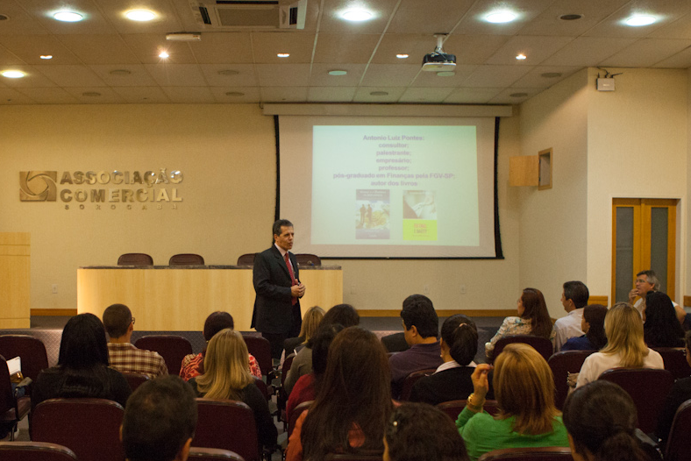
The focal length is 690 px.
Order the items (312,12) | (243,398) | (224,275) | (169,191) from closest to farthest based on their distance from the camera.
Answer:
(243,398) < (312,12) < (224,275) < (169,191)

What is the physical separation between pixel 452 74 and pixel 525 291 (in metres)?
5.08

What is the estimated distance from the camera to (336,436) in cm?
224

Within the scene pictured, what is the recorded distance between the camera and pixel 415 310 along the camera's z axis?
3718mm

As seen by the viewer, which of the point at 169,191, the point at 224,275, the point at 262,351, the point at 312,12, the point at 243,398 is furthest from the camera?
the point at 169,191

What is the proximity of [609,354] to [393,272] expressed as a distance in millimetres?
8000

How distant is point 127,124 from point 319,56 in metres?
4.36

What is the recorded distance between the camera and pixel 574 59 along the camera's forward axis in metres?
9.01

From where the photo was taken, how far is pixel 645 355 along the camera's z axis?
3788 mm

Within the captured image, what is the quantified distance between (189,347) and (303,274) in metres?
4.15

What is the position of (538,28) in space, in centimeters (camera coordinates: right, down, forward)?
(204, -214, 768)

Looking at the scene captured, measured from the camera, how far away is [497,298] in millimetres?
11971

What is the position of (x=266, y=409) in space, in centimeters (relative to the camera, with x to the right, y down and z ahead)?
(-34, 78, 296)

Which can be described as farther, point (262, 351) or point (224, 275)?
point (224, 275)

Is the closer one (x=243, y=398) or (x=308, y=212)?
(x=243, y=398)

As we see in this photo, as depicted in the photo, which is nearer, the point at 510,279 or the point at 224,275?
the point at 224,275

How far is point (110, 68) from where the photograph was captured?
9080mm

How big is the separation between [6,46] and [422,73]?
5.26 meters

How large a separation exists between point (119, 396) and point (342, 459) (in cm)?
132

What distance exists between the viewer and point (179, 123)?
11584 mm

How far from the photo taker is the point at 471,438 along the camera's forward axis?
244cm

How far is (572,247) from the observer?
983 cm

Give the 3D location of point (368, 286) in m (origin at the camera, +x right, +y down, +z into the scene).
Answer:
(0.38, 0.94, 11.68)
